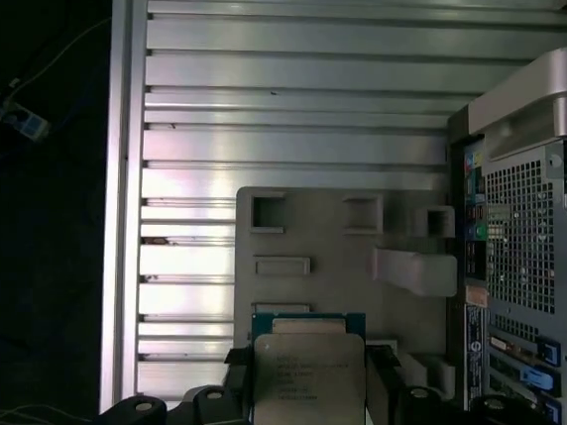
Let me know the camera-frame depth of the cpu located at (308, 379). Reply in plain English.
The depth at the cpu located at (308, 379) is 14.3 cm.

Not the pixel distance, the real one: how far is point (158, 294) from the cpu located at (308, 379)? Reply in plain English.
Between point (158, 294) and the cpu located at (308, 379), the distance is 29.2 cm.

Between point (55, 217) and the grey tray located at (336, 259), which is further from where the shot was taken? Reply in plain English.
Of the grey tray located at (336, 259) and point (55, 217), the camera is farther from point (55, 217).

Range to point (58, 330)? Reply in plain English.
The distance from the camera to point (58, 330) comes out to 118.4 cm.

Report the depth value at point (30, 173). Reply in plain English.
Point (30, 173) sits 120.3 cm from the camera.

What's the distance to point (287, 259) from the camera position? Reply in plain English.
Point (287, 259) lies at roughly 38.7 cm from the camera.

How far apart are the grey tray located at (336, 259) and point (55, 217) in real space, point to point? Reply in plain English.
The grey tray located at (336, 259) and point (55, 217) sit about 110.2 cm from each other.

